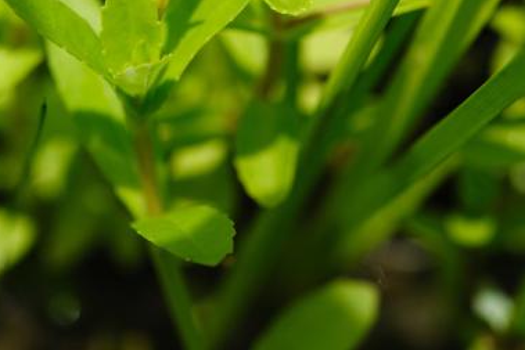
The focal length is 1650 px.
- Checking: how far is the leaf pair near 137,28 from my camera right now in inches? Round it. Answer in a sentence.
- The leaf pair near 137,28 has a depth from the camera of 5 in.
